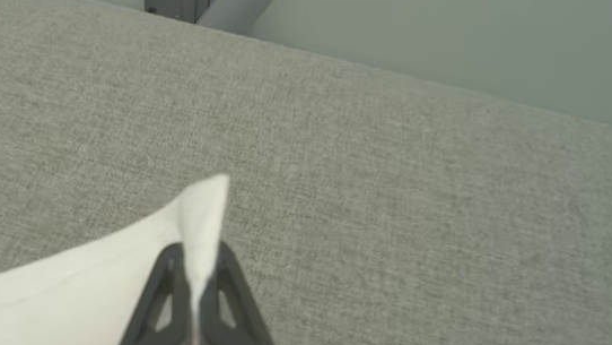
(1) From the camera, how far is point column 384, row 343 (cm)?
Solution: Maybe 14.3 cm.
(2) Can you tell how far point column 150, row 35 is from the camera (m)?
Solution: The depth is 0.204 m.
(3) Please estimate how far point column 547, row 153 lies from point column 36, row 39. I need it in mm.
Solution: Looks like 179 mm.
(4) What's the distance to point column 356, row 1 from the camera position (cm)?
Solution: 51.7 cm.
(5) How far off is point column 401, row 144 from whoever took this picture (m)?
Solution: 0.194 m or so.
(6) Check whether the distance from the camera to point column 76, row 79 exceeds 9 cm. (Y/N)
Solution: Y.
